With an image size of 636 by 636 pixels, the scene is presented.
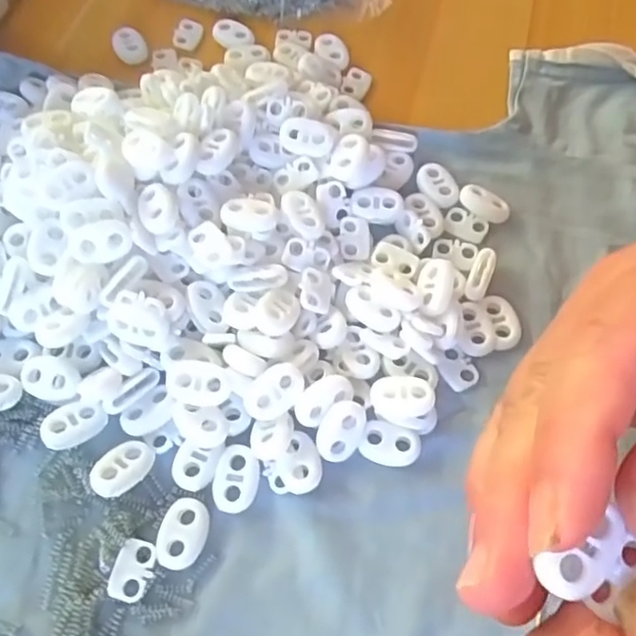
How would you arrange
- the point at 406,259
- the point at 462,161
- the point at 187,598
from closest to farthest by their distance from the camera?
the point at 187,598
the point at 406,259
the point at 462,161

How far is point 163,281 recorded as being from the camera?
0.23 meters

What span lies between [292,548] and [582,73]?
253 mm

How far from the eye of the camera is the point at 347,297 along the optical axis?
234 millimetres

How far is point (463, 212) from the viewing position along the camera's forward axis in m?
0.26

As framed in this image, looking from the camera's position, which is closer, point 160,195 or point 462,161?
point 160,195

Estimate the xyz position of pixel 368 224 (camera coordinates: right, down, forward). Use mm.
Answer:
(21, -39, 255)

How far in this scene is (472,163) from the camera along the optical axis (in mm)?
275

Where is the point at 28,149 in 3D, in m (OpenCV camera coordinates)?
(-0.111, -0.064, 0.237)

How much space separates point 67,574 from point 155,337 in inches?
3.20

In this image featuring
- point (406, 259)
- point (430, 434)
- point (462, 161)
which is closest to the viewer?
point (430, 434)

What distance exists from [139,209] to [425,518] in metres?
0.15

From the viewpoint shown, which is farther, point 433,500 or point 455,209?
point 455,209

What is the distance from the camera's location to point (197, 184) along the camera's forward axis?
0.796 ft

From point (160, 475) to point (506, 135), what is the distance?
0.20 meters

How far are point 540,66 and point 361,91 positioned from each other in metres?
0.09

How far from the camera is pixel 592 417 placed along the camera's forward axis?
11.8 centimetres

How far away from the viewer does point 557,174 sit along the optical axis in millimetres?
273

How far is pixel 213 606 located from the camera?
196mm

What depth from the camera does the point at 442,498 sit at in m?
0.21

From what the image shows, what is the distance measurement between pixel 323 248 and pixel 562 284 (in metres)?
0.10

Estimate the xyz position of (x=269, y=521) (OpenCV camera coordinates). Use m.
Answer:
(-0.016, 0.068, 0.208)
